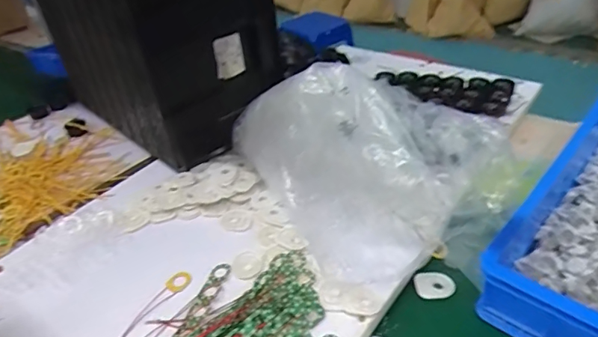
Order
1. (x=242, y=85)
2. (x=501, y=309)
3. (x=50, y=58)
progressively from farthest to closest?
(x=50, y=58)
(x=242, y=85)
(x=501, y=309)

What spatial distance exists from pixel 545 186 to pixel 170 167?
0.71m

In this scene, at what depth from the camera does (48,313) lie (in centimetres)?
71.9

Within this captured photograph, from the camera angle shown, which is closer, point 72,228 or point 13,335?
point 13,335

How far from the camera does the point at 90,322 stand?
2.291 feet

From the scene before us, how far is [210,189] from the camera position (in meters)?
0.88

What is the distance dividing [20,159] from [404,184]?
2.930 ft

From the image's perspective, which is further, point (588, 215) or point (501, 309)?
point (588, 215)

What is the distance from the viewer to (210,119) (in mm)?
972

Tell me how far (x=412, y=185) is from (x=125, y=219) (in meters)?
0.52

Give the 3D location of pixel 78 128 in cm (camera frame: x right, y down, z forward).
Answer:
(-56.2, -10.2, 119.3)

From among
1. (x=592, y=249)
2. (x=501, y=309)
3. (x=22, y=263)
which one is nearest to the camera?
(x=501, y=309)

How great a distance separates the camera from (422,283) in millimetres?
739

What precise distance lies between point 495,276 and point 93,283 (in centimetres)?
61.3

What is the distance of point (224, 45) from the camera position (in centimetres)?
91.5

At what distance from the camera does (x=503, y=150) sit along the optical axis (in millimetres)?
849

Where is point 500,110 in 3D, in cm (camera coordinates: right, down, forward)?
(44.9, -12.9, 104.2)

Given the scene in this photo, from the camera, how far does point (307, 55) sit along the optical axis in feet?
4.19

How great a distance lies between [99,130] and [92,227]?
0.40 metres

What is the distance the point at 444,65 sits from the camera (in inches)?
52.40

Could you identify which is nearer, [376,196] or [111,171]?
[376,196]

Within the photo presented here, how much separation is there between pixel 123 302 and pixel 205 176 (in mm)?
288

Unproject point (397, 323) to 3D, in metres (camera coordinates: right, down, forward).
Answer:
(0.148, 0.234, 0.704)
